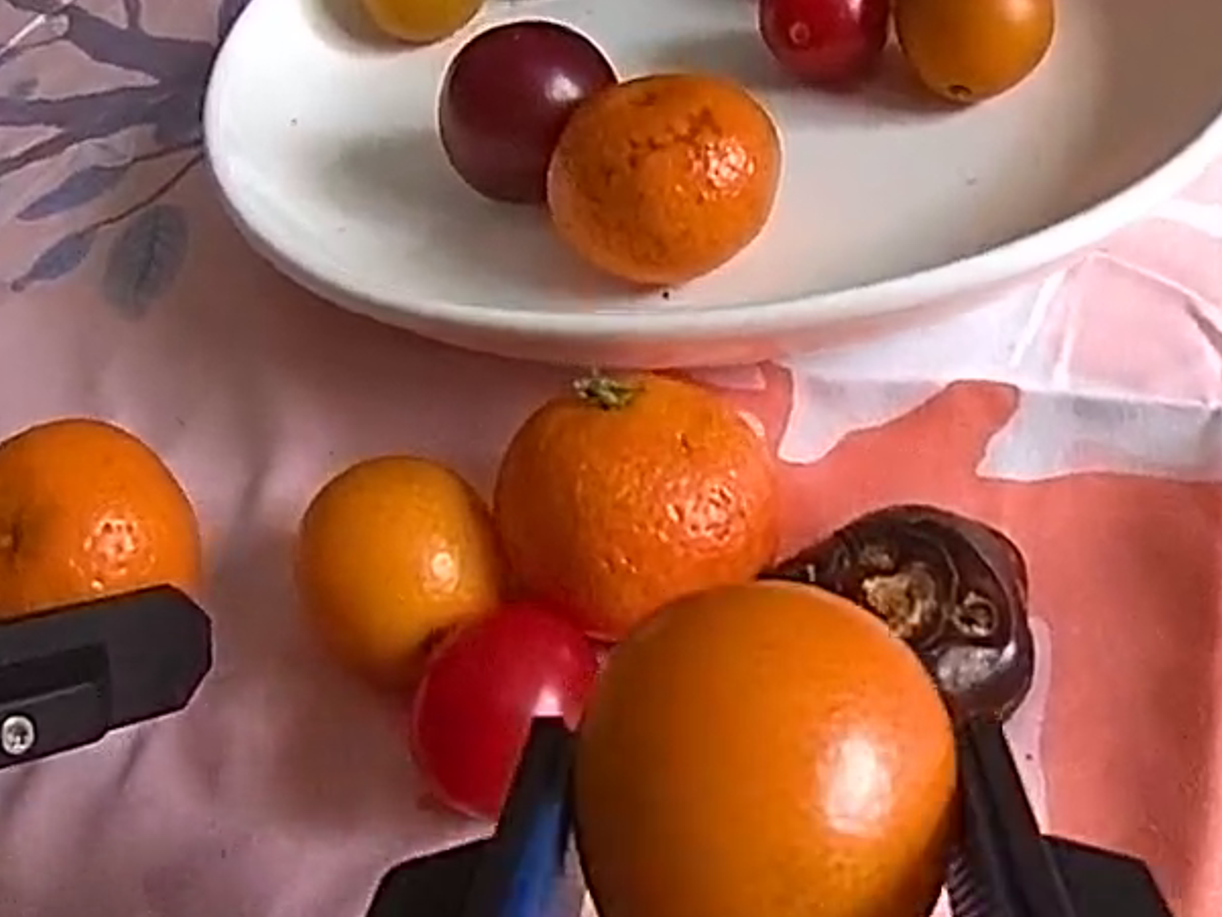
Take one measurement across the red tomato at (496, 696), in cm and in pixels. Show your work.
True size ≈ 3.2 cm
Opposite edges: (425, 779), (565, 618)
Size in the image = √((565 - 425)² + (779 - 618)²) = 213 px
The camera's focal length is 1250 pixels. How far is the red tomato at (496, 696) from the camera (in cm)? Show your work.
Depth = focal length × true size / size in the image = 1250 × 3.2 / 213 = 18.8 cm
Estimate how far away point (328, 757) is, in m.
0.194
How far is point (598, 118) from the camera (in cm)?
23.3
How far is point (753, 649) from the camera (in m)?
0.107
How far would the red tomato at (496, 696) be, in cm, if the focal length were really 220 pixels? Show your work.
Depth = focal length × true size / size in the image = 220 × 3.2 / 213 = 3.3 cm
